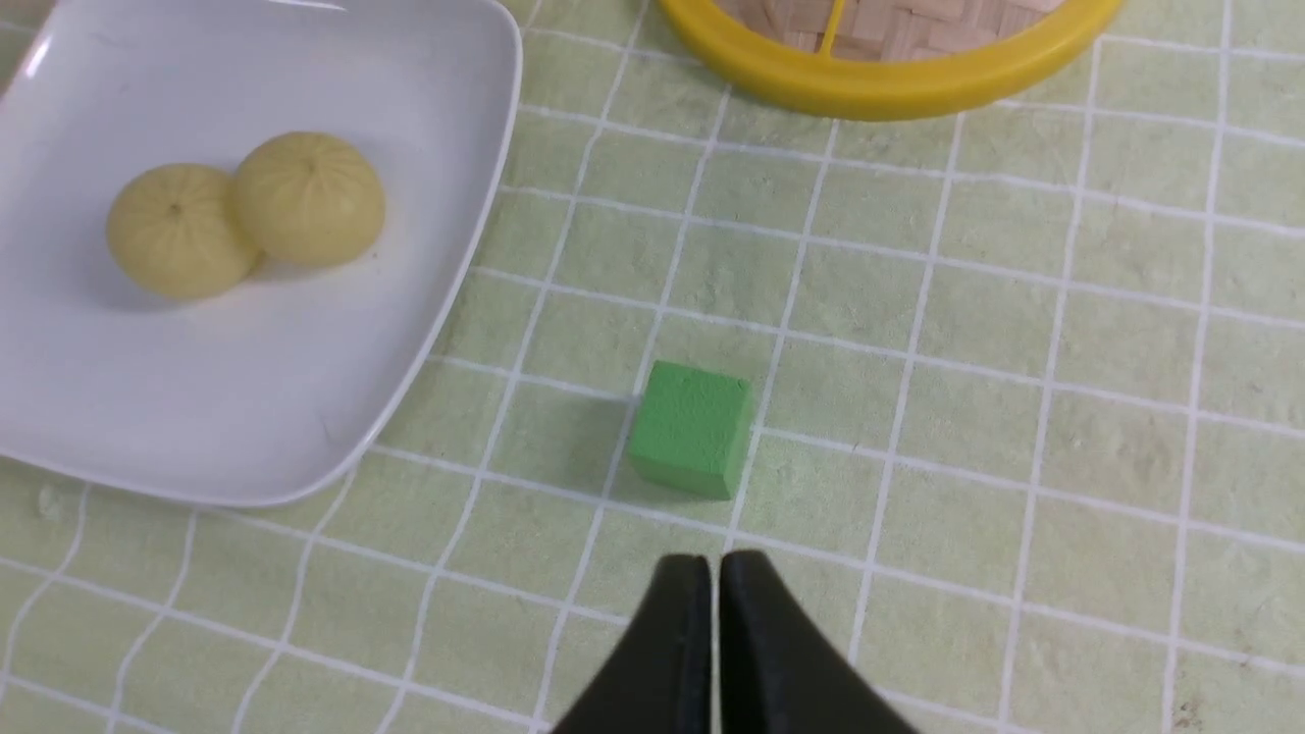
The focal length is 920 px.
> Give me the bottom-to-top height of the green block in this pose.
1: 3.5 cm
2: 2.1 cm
1
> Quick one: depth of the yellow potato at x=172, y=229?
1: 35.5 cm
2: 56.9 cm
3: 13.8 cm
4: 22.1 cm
1
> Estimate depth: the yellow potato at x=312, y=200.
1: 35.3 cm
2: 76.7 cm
1
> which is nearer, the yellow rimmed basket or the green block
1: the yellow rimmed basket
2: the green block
2
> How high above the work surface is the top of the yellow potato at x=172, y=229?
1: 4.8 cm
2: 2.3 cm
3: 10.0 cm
1
